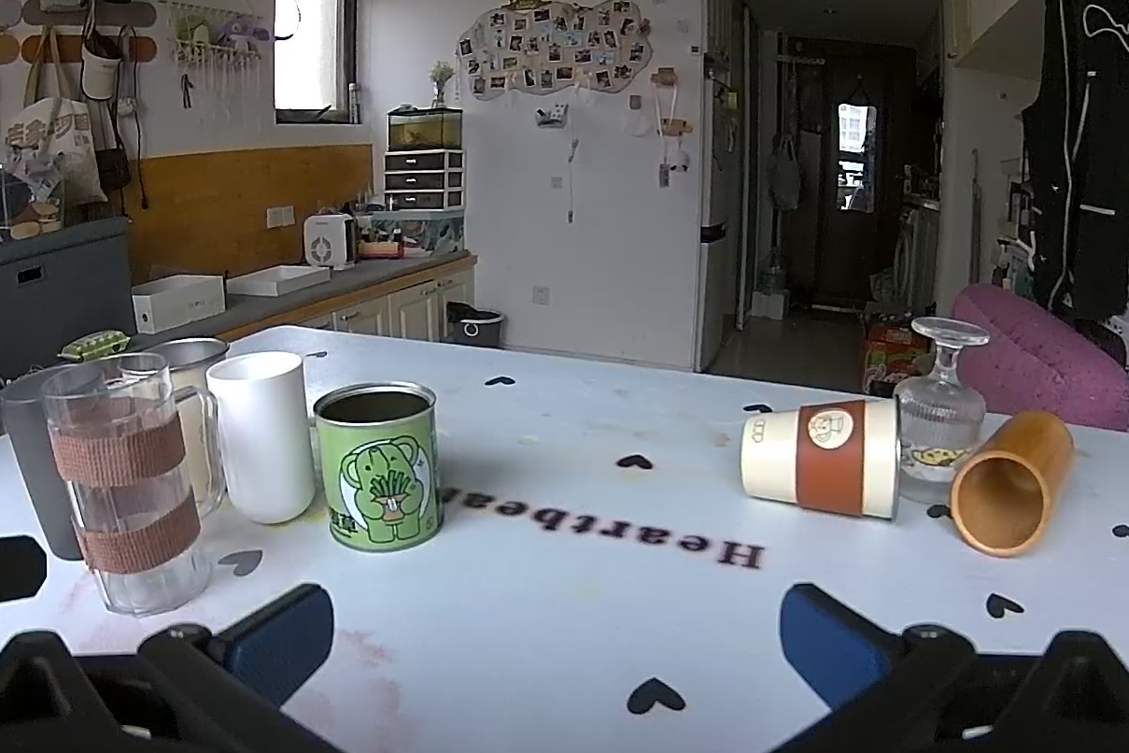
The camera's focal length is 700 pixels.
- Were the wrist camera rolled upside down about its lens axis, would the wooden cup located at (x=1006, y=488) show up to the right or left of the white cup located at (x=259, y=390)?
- left
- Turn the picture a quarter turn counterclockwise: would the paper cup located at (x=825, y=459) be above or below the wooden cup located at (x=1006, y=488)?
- below
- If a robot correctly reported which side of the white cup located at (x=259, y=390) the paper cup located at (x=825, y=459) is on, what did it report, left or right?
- right
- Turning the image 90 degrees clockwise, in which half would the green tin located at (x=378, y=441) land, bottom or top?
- top
